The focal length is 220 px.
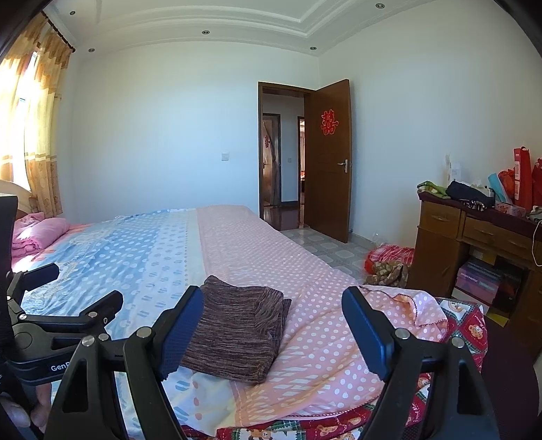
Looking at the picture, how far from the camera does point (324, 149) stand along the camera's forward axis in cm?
267.0

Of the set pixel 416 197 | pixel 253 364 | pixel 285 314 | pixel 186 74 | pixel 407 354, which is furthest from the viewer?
pixel 186 74

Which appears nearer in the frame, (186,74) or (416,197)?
(416,197)

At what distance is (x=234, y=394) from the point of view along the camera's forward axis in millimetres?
261

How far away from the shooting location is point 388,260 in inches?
60.78

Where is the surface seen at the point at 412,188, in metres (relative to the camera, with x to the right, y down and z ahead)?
(1.297, -0.302, 1.648)

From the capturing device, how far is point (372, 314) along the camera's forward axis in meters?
0.09

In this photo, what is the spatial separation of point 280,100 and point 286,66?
1.67m

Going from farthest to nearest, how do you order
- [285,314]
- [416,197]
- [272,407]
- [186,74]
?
[186,74], [416,197], [285,314], [272,407]

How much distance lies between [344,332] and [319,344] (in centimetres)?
6.4

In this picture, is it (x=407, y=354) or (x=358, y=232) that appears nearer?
(x=407, y=354)

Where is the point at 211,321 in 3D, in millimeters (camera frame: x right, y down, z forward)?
(-122, 206, 390)

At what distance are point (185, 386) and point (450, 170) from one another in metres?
1.87

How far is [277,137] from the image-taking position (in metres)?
4.31

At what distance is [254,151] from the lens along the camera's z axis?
8.603 ft

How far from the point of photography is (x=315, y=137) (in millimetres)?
2810

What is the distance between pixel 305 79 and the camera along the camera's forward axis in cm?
262.6

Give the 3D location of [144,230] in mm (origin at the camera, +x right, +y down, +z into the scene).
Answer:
(-724, 52, 1070)

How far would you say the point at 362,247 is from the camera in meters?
2.29

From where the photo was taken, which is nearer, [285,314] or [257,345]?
[257,345]

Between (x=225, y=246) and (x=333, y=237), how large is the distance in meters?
2.09

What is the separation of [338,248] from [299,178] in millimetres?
2678

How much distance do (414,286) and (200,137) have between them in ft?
8.52
